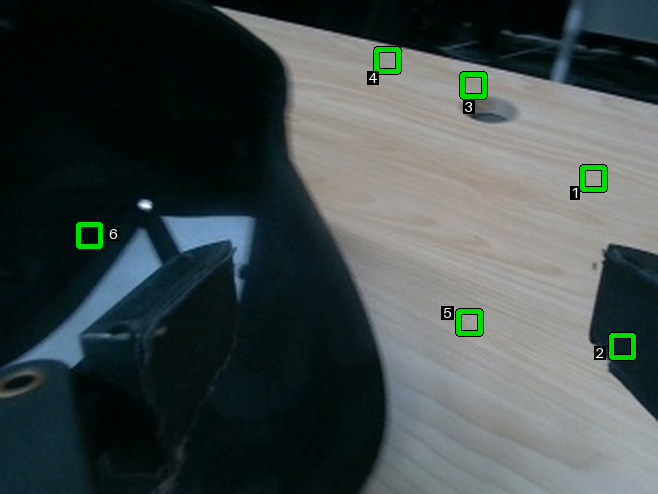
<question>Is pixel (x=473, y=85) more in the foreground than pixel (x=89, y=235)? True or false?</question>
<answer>false</answer>
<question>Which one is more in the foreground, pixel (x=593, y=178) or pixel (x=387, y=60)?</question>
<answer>It's pixel (x=593, y=178).</answer>
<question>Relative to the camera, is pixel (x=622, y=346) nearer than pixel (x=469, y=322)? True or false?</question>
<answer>true</answer>
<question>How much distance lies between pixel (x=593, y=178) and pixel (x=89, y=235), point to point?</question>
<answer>Somewhere around 34.8 centimeters.</answer>
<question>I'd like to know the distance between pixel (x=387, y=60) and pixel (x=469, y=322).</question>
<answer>Roughly 34.6 centimeters in a straight line.</answer>
